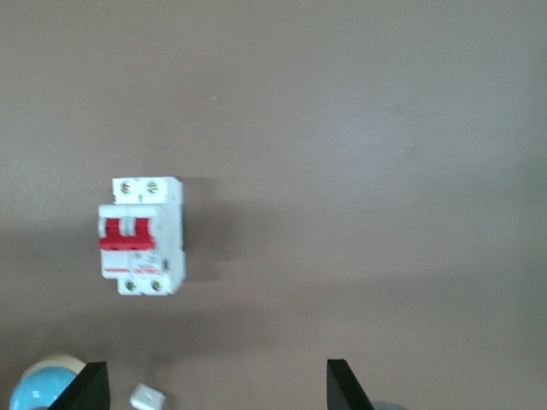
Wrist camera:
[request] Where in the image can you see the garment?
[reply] Garment not visible.
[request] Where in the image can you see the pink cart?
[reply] Pink cart not visible.
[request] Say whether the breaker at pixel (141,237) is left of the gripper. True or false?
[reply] True.
